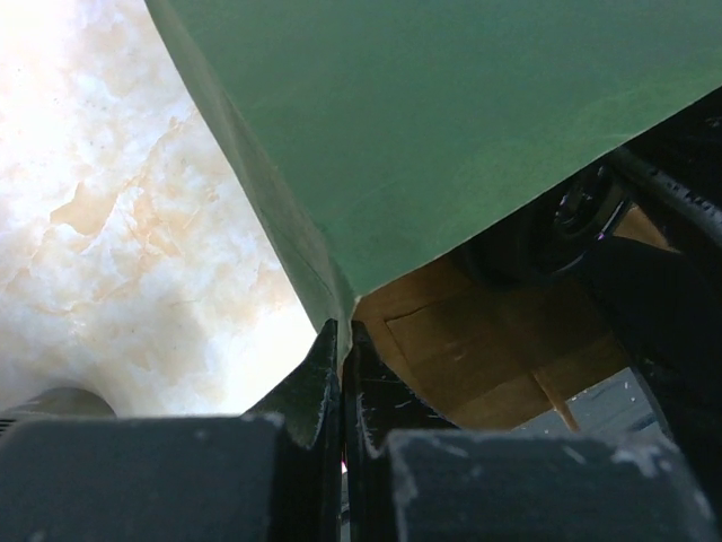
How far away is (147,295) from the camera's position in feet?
1.031

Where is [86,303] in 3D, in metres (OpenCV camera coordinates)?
(-0.177, 0.021, 0.307)

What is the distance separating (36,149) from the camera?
293 mm

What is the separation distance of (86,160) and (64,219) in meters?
0.039

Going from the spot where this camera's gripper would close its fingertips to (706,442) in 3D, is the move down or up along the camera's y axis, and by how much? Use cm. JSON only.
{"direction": "down", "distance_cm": 2.9}

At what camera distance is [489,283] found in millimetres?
183

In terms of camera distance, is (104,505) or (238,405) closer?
(104,505)

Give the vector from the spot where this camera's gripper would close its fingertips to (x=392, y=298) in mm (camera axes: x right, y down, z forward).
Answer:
(17, -8, 44)

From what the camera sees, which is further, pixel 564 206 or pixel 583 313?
pixel 583 313

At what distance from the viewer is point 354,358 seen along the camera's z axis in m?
0.111

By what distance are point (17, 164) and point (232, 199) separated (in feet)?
0.433

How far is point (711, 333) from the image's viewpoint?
14.5cm

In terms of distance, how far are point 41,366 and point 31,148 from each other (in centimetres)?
13.7

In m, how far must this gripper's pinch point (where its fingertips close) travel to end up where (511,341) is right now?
0.070

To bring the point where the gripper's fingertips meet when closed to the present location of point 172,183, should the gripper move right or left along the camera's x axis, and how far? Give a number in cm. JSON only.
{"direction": "left", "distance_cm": 11.8}

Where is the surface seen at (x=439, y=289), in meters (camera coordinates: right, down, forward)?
(0.031, 0.007, 0.194)

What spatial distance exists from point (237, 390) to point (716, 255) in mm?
291

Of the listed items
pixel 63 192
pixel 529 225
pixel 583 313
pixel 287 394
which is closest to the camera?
pixel 287 394

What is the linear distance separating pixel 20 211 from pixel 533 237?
30.0 centimetres

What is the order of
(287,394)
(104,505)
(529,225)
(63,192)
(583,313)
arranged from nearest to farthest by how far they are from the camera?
(104,505) < (287,394) < (529,225) < (583,313) < (63,192)

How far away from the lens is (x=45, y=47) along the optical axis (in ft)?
0.952

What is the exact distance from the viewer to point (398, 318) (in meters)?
0.189

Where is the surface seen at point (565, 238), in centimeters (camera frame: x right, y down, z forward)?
(7.1, -1.1, 17.0)

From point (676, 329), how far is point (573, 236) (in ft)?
0.139

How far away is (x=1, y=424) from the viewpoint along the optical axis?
213 millimetres

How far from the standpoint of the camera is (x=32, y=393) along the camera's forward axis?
0.304 meters

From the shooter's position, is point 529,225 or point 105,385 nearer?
point 529,225
